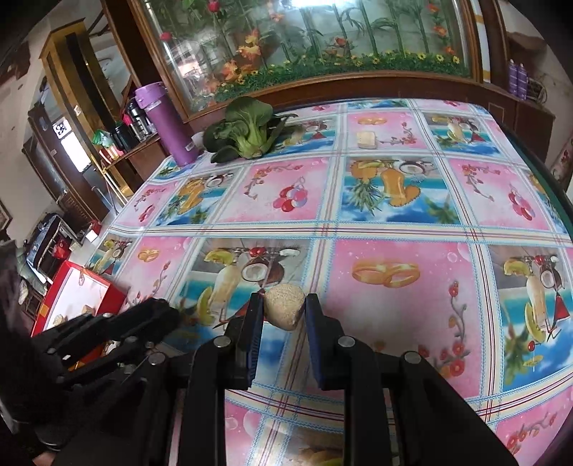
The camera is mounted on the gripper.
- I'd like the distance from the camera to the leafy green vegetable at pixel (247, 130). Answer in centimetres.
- Around 30.7 centimetres.
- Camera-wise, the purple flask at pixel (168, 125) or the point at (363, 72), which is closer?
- The purple flask at pixel (168, 125) is closer.
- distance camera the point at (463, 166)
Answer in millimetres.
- Close to 200 millimetres.
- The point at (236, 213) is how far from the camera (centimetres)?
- About 25.7 centimetres.
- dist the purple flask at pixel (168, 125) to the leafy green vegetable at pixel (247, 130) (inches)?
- Estimated: 8.6 inches.
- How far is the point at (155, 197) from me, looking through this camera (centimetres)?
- It's about 38.8 centimetres away.
